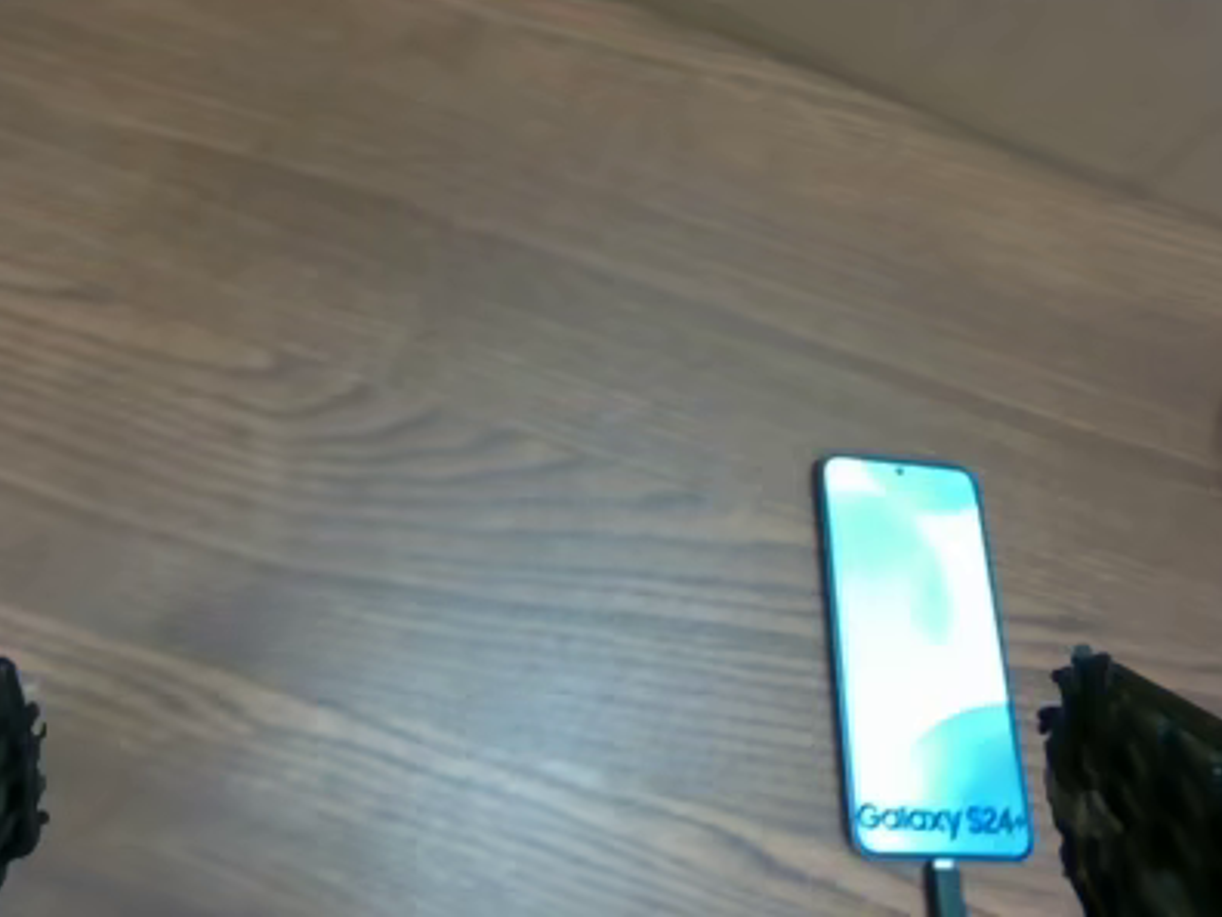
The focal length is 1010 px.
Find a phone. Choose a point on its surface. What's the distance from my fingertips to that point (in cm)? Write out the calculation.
Where the fingertips would meet: at (508, 718), depth ≈ 9.5 cm
Phone: at (936, 795), depth ≈ 38.3 cm
Ahead = object depth − fingertip depth = 38.3 − 9.5 = 28.8 cm
Right of the fingertips ≈ 16.2 cm
Down from the fingertips ≈ 13.2 cm
Total distance = √(ahead² + right² + down²) = √(28.8² + 16.2² + 13.2²) = 35.6 cm
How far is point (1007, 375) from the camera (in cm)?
48.4
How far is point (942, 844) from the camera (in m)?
0.376
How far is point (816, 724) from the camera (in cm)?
39.3
